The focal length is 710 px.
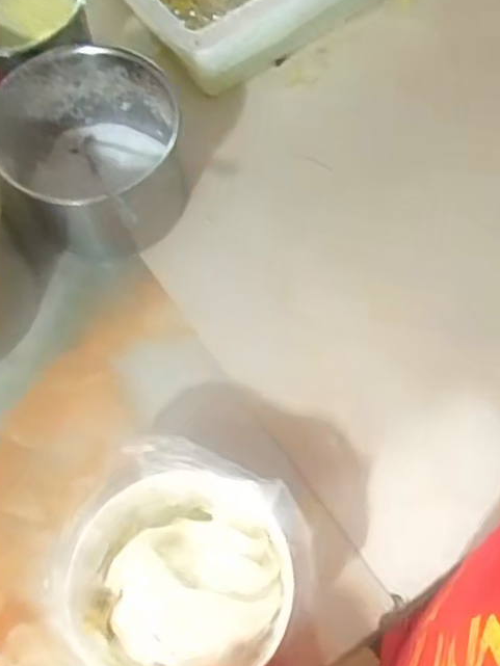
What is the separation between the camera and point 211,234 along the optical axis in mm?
678

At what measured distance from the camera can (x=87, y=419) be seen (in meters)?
0.602

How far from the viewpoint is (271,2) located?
2.211ft

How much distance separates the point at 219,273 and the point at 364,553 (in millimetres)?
282

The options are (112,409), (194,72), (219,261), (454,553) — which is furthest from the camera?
(194,72)

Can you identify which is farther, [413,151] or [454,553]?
[413,151]

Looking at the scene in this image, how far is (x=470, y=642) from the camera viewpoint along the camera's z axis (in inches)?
11.57

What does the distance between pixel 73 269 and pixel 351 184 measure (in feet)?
0.927

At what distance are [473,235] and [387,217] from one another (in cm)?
8.4

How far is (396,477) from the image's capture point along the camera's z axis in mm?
572

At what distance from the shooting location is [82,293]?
0.641 metres

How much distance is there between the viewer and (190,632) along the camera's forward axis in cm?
46.7

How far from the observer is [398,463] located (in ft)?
1.892

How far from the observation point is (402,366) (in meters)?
0.631

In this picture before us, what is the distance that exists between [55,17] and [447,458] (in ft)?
1.917

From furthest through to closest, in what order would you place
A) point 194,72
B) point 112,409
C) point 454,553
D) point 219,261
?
point 194,72
point 219,261
point 112,409
point 454,553

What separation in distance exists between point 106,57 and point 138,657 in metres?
0.497

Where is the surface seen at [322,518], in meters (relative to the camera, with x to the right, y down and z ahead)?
(0.059, 0.151, 0.565)

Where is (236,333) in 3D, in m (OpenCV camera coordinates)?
(-0.012, 0.001, 0.639)

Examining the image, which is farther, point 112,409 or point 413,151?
point 413,151

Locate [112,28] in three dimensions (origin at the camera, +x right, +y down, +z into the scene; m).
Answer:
(-0.149, -0.330, 0.815)

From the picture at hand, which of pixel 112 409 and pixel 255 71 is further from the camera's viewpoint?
pixel 255 71

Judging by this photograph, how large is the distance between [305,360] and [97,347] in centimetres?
18.2
